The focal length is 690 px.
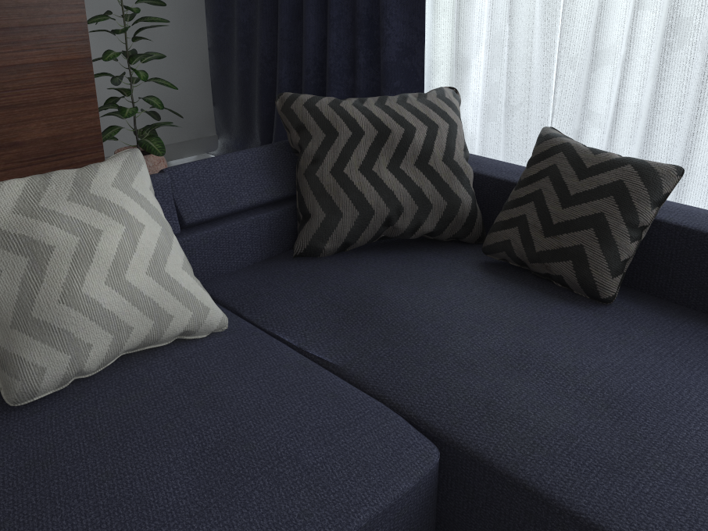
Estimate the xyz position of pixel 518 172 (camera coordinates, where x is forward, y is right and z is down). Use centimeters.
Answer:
(208, 50, -28)

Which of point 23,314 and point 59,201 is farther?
point 59,201

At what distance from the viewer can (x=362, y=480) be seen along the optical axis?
3.93 ft

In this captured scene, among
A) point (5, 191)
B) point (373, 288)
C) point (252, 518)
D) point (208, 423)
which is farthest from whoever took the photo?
point (373, 288)

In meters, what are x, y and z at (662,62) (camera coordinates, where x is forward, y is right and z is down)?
(2.21, 1.00, -0.66)

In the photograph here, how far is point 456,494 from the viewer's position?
52.2 inches

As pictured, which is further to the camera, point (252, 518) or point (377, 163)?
point (377, 163)

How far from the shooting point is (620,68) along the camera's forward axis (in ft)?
7.70

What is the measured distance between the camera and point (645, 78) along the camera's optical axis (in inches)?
92.1

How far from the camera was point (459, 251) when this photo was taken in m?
2.03

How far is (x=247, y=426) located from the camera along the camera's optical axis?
50.9 inches

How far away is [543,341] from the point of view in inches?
60.1

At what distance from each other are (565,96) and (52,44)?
1853 mm

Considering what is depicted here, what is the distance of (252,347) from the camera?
5.08 ft

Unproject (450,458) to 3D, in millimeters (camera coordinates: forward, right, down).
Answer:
(1308, 178, 355)

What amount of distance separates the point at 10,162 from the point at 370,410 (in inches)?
67.6

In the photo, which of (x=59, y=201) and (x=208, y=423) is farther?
(x=59, y=201)

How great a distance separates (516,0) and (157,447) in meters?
2.06

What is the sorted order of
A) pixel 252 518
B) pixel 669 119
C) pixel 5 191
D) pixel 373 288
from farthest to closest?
pixel 669 119
pixel 373 288
pixel 5 191
pixel 252 518

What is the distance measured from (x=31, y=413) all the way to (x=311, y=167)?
98 cm

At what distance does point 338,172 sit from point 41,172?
3.97 ft

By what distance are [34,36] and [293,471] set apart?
1858mm

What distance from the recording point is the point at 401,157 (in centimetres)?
197
